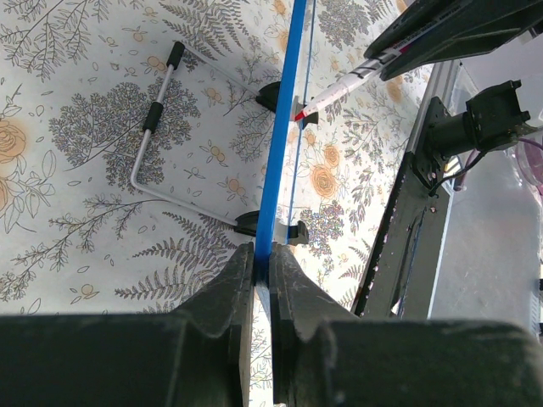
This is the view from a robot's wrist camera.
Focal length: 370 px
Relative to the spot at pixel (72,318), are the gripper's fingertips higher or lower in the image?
Higher.
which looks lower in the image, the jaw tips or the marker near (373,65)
The jaw tips.
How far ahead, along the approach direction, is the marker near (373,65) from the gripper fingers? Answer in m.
0.116
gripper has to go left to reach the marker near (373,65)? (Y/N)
N.
